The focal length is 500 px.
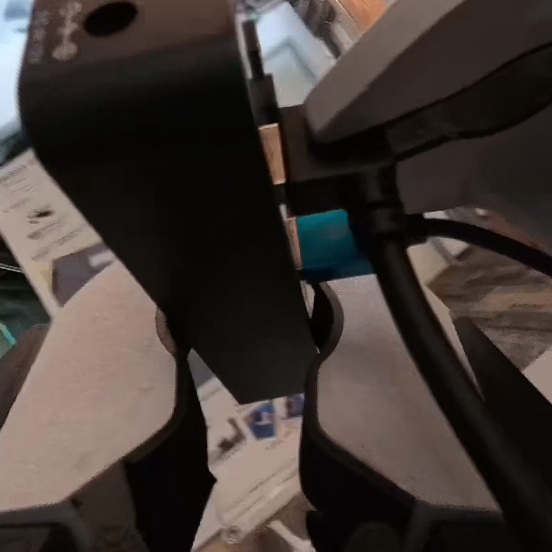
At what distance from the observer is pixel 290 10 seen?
13.988 feet

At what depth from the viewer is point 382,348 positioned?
88 mm

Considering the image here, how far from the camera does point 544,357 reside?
64.8cm

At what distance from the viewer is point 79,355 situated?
8.5 centimetres

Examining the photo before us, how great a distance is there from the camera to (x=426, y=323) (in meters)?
0.07

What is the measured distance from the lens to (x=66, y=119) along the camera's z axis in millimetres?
51

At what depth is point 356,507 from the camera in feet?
0.23

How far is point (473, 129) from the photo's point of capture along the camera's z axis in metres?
0.08
